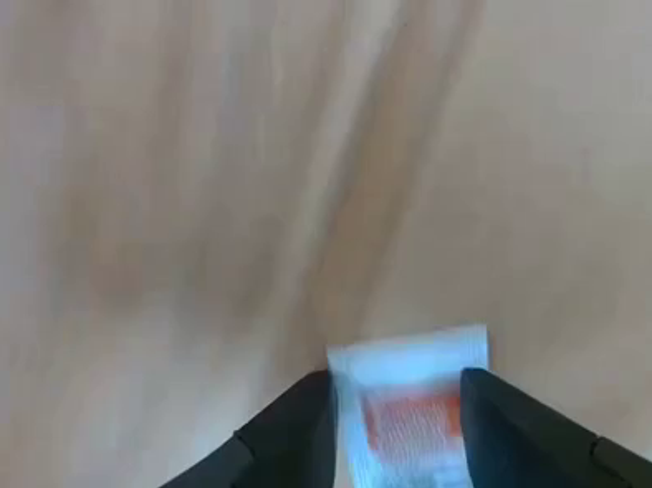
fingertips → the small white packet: 0.010 m
